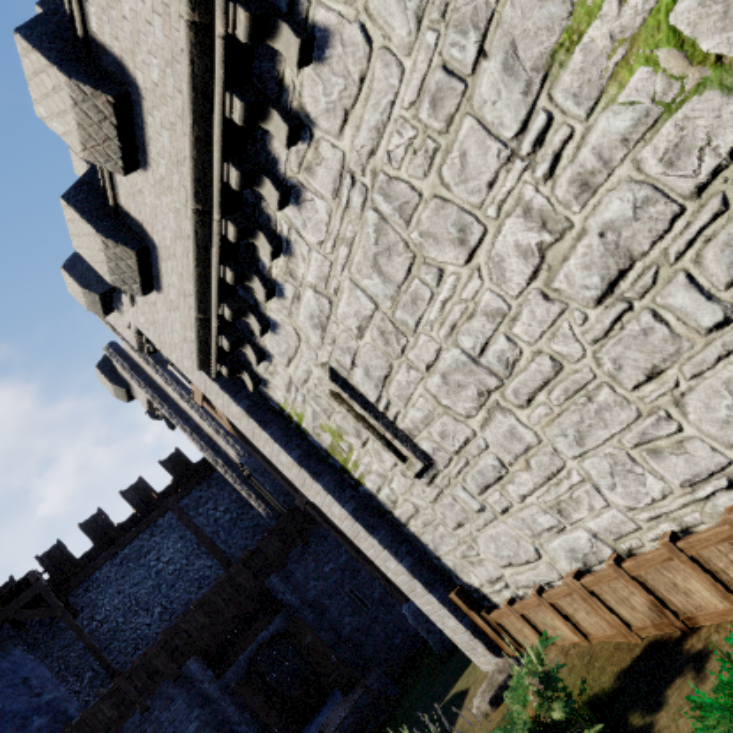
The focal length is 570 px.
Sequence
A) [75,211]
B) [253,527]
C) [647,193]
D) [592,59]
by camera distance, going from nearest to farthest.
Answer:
[592,59] < [647,193] < [75,211] < [253,527]

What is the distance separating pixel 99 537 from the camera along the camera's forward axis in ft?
80.6

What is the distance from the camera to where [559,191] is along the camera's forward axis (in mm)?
4827

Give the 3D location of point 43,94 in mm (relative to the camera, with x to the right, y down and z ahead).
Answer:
(-4652, -3925, 8080)

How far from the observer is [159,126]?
7.51m

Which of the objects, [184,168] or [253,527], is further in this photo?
[253,527]

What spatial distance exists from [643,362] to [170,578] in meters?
22.8

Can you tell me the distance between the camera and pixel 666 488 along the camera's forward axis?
19.6 ft

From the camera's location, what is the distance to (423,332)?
7.17 meters

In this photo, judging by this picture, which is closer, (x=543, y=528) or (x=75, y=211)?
(x=543, y=528)

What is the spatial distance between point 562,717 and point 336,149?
6.92 m

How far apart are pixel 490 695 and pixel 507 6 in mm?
9715

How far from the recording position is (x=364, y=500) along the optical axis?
37.0 feet

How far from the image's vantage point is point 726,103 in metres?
3.67

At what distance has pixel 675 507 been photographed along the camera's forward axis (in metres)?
6.06

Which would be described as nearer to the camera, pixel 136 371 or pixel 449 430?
pixel 449 430

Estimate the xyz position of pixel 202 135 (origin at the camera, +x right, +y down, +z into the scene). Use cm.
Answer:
(-207, -292, 705)

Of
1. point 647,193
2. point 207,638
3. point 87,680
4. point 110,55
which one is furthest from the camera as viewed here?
point 87,680

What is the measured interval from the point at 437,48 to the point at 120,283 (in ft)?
26.6

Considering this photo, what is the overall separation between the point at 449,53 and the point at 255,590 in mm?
16286

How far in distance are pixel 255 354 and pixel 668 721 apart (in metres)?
7.94

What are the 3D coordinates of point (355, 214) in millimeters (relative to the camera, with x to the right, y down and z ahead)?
(-127, -1828, 6714)

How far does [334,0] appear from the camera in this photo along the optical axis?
5.20m
